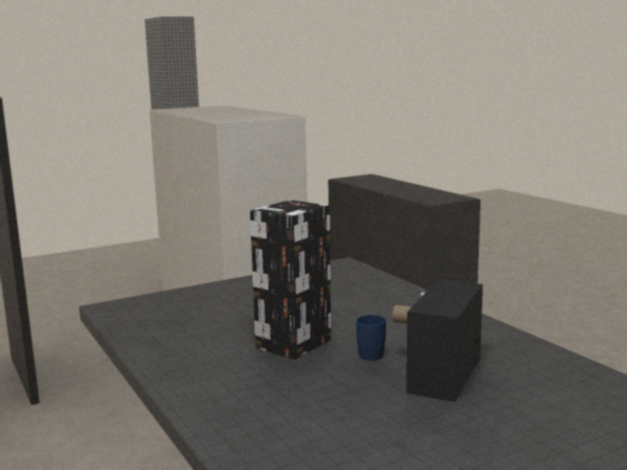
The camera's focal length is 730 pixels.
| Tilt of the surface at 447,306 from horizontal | 0 deg |
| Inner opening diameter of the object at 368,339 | 1.7 inches |
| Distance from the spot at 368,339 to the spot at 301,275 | 5.5 inches |
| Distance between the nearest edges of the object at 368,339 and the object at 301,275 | 2.5 inches |
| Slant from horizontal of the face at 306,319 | 90 deg |
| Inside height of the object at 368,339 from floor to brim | 2.1 inches |
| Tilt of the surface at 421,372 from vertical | 0 deg |
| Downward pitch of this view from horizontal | 14 deg |
